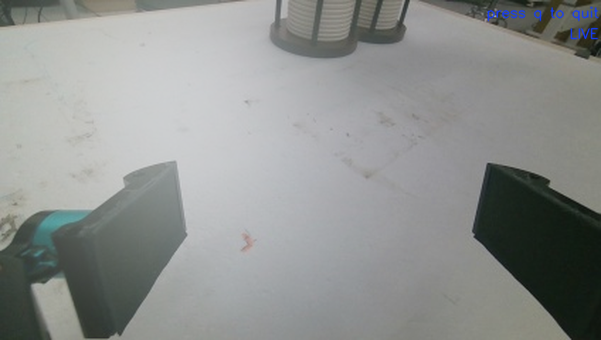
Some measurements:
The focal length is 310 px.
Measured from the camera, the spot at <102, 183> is 0.175 m away.
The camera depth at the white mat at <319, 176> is 0.201 m.
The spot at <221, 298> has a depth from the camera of 0.135 m.
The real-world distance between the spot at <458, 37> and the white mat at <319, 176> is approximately 0.397 m.
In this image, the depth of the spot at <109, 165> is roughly 0.186 m.
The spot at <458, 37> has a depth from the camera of 0.458 m.
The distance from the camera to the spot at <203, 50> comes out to 0.324 m.
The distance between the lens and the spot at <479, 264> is 0.164 m.
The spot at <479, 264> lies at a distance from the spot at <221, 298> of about 0.134 m.
